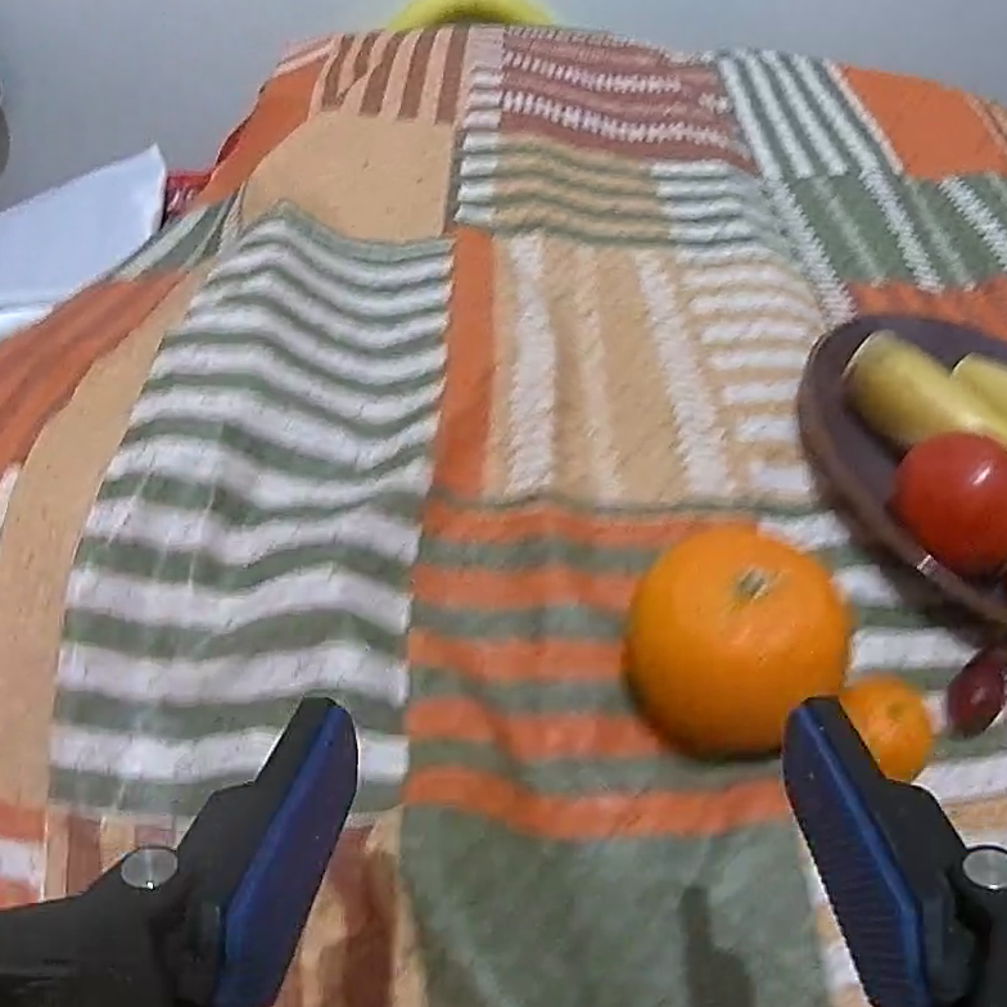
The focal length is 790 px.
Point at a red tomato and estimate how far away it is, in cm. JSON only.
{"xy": [960, 488], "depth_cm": 23.2}
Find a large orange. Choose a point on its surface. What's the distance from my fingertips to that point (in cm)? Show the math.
Where the fingertips would meet: pixel (574, 714), depth ≈ 13.1 cm
Large orange: pixel (739, 628), depth ≈ 19.8 cm
Ahead = object depth - fingertip depth = 19.8 - 13.1 = 6.7 cm
Right of the fingertips ≈ 4.2 cm
Down from the fingertips ≈ -0.4 cm
Straight-line distance = √(ahead² + right² + down²) = √(6.7² + 4.2² + (-0.4)²) = 7.9 cm
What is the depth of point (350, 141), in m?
0.417
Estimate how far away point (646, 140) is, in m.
0.481
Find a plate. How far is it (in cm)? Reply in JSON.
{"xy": [853, 460], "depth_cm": 27.6}
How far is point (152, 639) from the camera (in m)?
0.214
